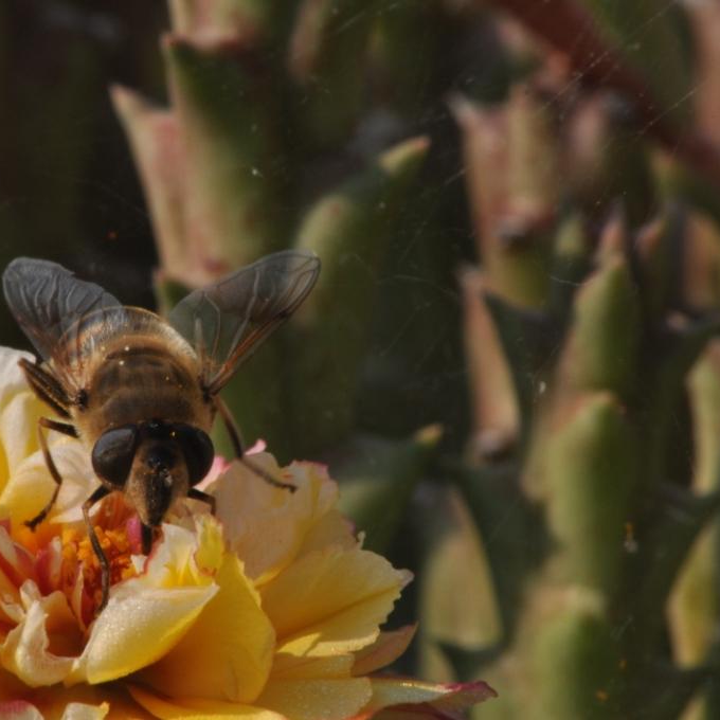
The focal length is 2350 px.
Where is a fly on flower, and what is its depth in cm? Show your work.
Location: (145, 374)
Opposite edges: (29, 521), (311, 254)
Size in the image = √((311 - 29)² + (521 - 254)²) = 388 px
Actual size ≈ 1.7 cm
Distance = focal length × actual size / size in the image = 2350 × 1.7 / 388 = 10.3 cm
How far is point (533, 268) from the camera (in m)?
0.133
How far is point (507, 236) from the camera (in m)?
0.133
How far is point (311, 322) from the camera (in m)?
0.123
